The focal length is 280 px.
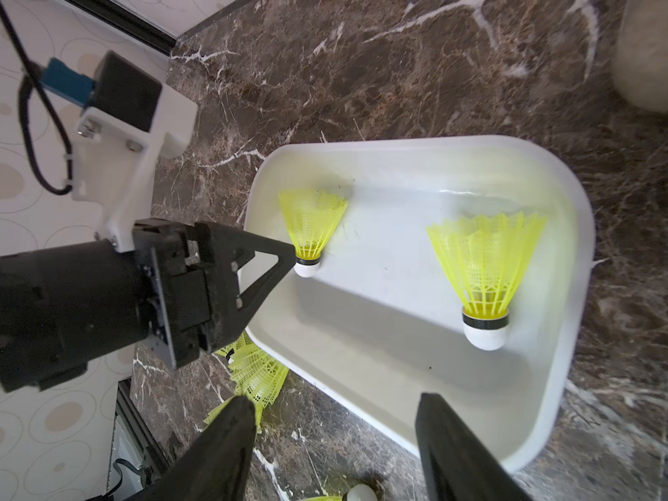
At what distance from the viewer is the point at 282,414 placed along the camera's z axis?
318mm

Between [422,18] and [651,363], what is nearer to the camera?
[651,363]

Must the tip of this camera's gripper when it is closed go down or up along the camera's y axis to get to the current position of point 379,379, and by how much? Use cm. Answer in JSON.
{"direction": "down", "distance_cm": 4.1}

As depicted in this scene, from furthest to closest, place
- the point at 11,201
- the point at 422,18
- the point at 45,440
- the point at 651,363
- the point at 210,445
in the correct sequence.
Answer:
the point at 45,440
the point at 11,201
the point at 422,18
the point at 651,363
the point at 210,445

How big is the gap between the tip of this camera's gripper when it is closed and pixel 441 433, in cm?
3.4

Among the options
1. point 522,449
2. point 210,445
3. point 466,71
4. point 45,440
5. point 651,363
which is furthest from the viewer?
point 45,440

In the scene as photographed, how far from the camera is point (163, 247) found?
0.431 feet

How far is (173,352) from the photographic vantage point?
139 millimetres

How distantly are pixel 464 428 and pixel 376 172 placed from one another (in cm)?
18.3

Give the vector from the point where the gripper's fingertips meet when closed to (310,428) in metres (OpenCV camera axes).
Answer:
(-0.025, 0.122, 0.196)

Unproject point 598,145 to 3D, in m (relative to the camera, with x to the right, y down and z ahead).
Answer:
(0.155, -0.057, 0.162)

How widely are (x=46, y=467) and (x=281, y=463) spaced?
2.144ft

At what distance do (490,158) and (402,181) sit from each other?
0.082 m

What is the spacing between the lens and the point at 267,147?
1.174 feet

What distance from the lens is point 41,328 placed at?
0.391 feet

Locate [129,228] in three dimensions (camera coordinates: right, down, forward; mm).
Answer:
(-103, -11, 142)

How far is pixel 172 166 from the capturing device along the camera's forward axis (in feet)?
1.761

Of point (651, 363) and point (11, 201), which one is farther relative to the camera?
point (11, 201)

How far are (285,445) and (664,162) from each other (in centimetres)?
37.5

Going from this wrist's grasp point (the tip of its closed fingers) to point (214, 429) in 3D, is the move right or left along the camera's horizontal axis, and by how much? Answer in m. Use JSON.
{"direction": "left", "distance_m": 0.033}

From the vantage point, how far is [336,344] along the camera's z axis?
0.849ft

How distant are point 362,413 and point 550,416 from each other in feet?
0.322

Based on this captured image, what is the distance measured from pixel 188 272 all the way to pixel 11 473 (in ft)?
2.662

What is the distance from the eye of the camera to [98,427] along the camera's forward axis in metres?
0.660

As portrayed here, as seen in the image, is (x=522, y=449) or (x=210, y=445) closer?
(x=210, y=445)

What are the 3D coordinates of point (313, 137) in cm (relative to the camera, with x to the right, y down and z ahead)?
(-2.2, -11.5, 30.7)

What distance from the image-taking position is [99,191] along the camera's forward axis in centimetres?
14.6
